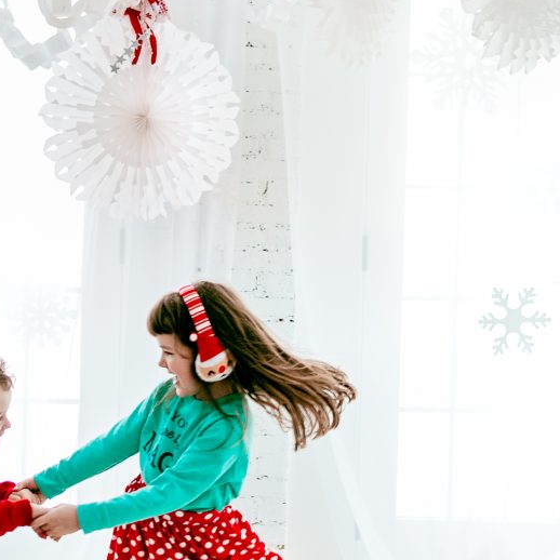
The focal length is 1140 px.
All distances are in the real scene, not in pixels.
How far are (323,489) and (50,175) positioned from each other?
1.17 m

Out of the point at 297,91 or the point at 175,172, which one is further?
the point at 297,91

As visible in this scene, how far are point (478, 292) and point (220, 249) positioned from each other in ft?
2.41

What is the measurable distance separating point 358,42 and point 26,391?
5.81ft

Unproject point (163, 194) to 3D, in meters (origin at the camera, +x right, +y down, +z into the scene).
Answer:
(-0.23, -0.17, 2.23)

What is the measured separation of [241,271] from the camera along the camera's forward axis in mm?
3357

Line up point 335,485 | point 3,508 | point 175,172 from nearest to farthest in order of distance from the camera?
point 3,508 < point 175,172 < point 335,485

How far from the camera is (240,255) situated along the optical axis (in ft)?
11.0

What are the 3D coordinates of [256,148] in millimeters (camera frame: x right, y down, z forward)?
(-69, -378, 3340)

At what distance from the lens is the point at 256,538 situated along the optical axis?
1.97 metres

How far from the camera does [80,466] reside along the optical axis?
201 centimetres

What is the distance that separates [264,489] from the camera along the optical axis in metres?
3.35

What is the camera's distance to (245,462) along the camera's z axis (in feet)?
6.45

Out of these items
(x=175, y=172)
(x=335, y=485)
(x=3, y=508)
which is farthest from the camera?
(x=335, y=485)

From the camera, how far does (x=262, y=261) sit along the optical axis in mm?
3362

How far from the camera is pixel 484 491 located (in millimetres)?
3260

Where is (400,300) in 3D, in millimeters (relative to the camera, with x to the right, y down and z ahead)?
(339, 58, 3279)

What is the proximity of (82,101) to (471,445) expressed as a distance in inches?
68.3

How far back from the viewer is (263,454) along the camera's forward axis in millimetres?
3342

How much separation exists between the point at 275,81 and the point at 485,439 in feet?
3.89

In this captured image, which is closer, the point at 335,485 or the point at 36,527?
the point at 36,527

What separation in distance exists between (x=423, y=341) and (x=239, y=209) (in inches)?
25.7

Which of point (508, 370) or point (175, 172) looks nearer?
point (175, 172)
